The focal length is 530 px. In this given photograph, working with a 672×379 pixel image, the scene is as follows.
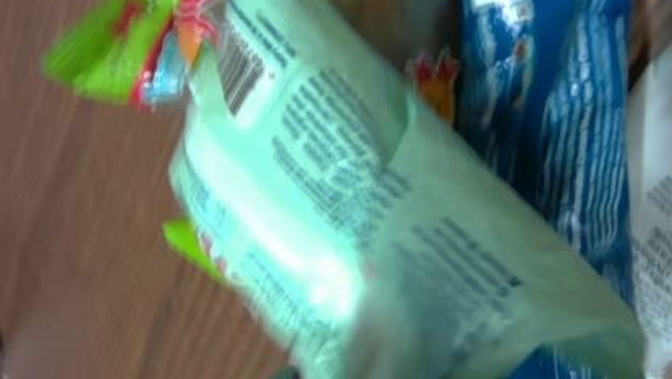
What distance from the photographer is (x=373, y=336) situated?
8.5 centimetres

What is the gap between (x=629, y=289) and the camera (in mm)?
126

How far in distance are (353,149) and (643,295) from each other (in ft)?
0.342

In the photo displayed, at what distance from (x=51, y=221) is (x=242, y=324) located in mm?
137

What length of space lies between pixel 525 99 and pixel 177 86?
0.109m

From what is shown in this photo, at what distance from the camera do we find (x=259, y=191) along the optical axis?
0.330 feet

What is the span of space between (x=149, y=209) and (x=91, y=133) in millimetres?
50

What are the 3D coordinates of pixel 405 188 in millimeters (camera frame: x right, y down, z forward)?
(12, 0, 89)

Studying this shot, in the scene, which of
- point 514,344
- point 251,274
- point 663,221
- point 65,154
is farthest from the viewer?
point 65,154

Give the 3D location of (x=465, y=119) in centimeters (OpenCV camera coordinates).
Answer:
(3.8, -2.1, 15.2)

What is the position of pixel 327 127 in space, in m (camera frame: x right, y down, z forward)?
(-0.001, -0.011, 0.095)

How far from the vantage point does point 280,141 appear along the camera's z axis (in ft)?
0.324

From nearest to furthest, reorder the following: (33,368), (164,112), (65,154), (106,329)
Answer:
1. (164,112)
2. (65,154)
3. (106,329)
4. (33,368)

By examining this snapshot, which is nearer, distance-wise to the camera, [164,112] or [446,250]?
[446,250]

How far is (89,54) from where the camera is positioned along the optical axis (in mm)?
168

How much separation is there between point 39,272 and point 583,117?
328 mm

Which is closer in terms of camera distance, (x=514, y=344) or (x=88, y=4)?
(x=514, y=344)

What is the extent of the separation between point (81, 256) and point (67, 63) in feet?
0.581

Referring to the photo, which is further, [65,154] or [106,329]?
[106,329]

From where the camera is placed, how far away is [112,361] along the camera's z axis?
1.075 ft

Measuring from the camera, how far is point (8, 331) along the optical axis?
37.3cm

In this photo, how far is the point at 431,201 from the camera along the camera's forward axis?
0.088 m

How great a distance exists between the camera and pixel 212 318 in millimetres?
276
